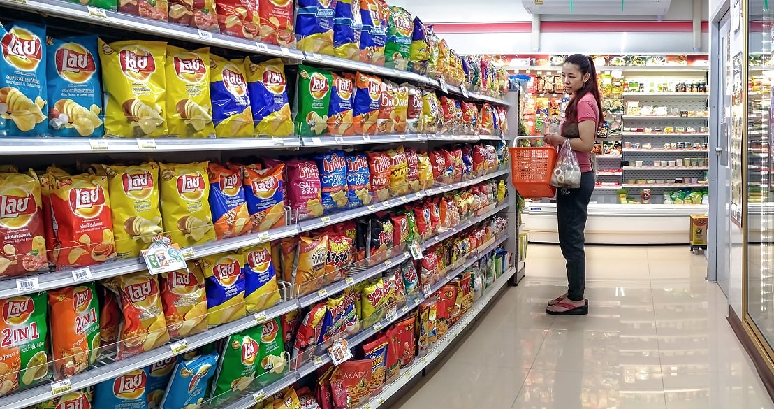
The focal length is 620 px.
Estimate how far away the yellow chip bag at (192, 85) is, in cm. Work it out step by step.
Endpoints: (187, 49), (189, 137)
Actual span ≈ 29.4 cm
Span in the image = √((189 − 187)² + (137 − 49)²) = 88 px
Distance = focal length × actual span / span in the image = 620 × 29.4 / 88 = 207.1 cm
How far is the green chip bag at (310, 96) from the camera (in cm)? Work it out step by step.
Endpoints: (315, 67), (310, 136)
Actual span ≈ 29.3 cm
Span in the image = √((315 − 310)² + (136 − 67)²) = 69 px
Distance = focal length × actual span / span in the image = 620 × 29.3 / 69 = 263.3 cm
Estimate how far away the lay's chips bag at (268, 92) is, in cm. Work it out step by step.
Endpoints: (263, 61), (275, 136)
Actual span ≈ 29.7 cm
Span in the image = √((275 − 263)² + (136 − 61)²) = 76 px
Distance = focal length × actual span / span in the image = 620 × 29.7 / 76 = 242.3 cm
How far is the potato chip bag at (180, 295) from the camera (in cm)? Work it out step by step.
Endpoints: (187, 261), (199, 332)
Actual span ≈ 24.5 cm
Span in the image = √((199 − 187)² + (332 − 261)²) = 72 px
Distance = focal length × actual span / span in the image = 620 × 24.5 / 72 = 211.0 cm
